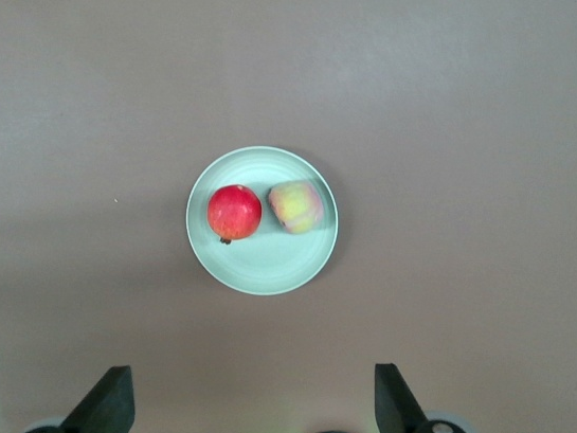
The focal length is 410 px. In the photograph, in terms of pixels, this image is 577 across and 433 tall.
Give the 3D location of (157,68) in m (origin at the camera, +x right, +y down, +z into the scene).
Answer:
(-0.190, -0.214, 0.589)

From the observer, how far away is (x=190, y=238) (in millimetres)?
612

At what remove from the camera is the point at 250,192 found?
0.579m

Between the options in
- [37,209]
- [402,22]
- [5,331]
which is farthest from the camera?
[5,331]

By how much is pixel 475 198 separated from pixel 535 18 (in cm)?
24.5

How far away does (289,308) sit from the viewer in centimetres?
66.3

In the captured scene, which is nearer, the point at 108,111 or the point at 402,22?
the point at 402,22

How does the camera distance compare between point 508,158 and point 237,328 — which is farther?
point 237,328

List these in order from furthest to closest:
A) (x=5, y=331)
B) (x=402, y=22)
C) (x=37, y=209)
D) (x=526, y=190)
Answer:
(x=5, y=331) > (x=37, y=209) > (x=526, y=190) > (x=402, y=22)

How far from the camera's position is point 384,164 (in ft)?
1.964

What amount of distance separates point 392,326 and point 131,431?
20.31 inches

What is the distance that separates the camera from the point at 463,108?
22.54 inches

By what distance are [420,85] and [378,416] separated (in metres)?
0.519

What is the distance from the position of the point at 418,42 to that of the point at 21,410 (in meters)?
0.927

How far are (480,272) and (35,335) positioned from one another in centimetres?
75.6

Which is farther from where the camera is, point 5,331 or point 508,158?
point 5,331

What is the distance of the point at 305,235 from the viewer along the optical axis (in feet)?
2.048

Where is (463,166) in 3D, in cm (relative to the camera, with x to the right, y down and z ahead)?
(25.0, -7.1, 59.1)

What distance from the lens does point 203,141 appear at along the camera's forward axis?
609mm

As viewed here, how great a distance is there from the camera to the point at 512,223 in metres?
0.604

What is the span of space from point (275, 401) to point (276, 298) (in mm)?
196

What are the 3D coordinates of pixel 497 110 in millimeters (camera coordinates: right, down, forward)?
(288, -146, 570)

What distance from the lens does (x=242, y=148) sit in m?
0.579
